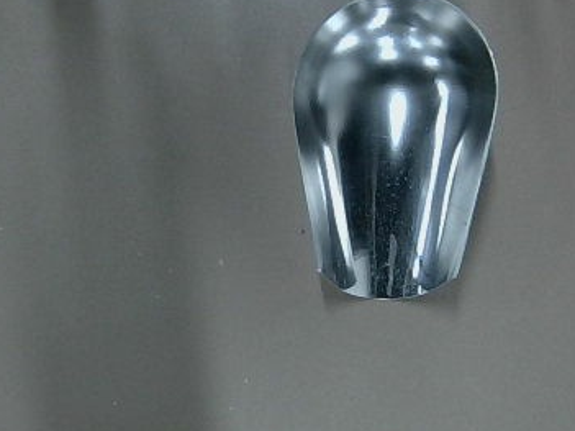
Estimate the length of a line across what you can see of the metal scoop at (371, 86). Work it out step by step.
Actual size ≈ 9.5 cm
Edge pixels: (295, 86), (497, 86)
Size in pixels = 497 − 295 = 202 px
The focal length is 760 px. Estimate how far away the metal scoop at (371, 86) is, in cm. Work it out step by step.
Depth = focal length × actual size / size in pixels = 760 × 9.5 / 202 = 35.7 cm
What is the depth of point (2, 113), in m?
0.411
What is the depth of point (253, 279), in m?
0.398
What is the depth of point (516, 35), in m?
0.394
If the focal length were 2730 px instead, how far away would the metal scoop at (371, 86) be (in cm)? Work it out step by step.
Depth = focal length × actual size / size in pixels = 2730 × 9.5 / 202 = 128.4 cm
